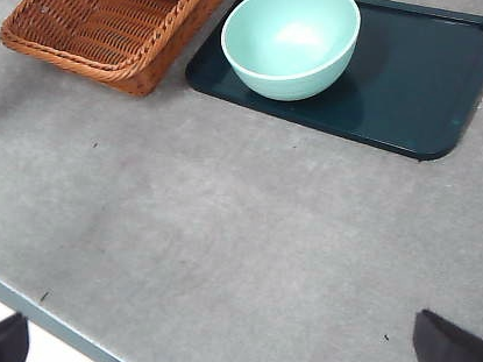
Figure out the three-component gripper-frame offset to the mint-green bowl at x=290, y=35. Measure in cm. Answer: right: 6.6, up: 3.9 and forward: 42.5
Tell the distance of the fingers tips to the black tray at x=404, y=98. Measure in cm. Answer: 38.7
